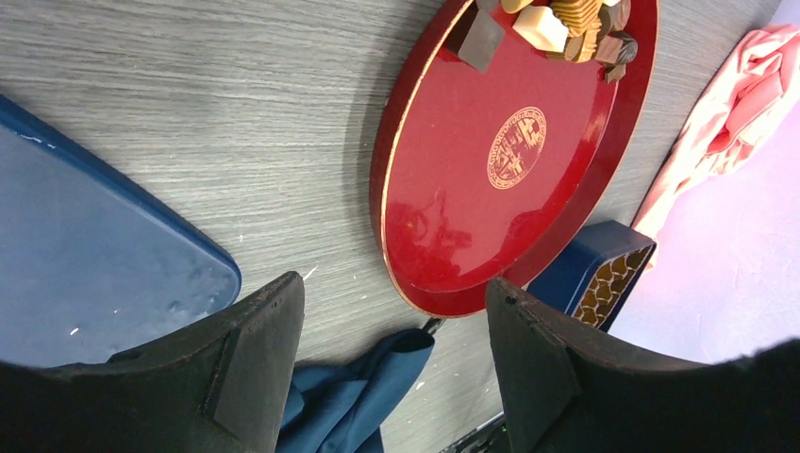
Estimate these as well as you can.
The side of the image the tray located at (471,224) must move toward to reach the navy cloth located at (342,400) is the left.
Toward the tray located at (471,224), the navy cloth located at (342,400) must move in the image in this vertical direction: up.
